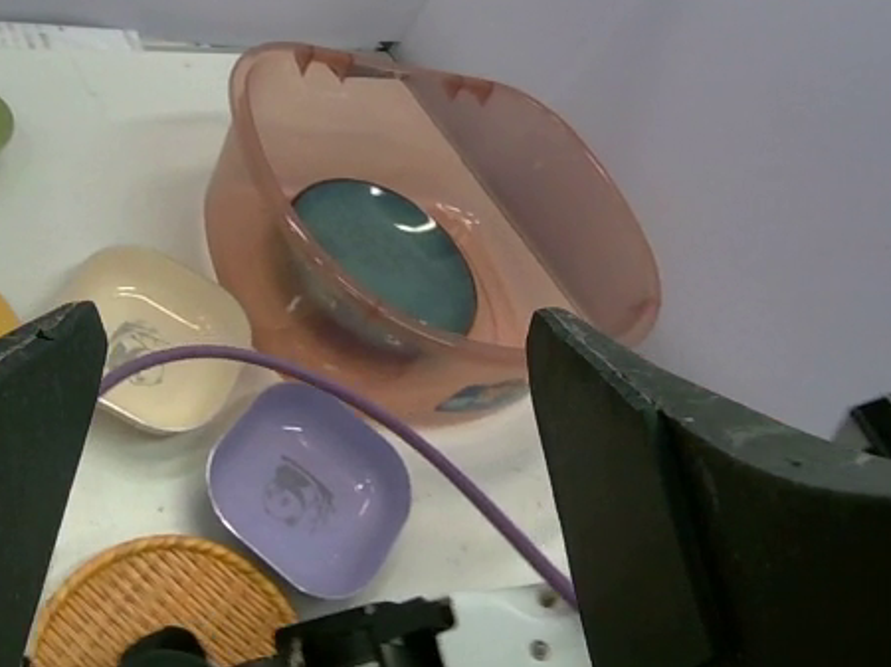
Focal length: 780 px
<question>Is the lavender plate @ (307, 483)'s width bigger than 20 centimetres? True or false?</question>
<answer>false</answer>
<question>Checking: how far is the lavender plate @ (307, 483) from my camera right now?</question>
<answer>Roughly 589 millimetres.</answer>
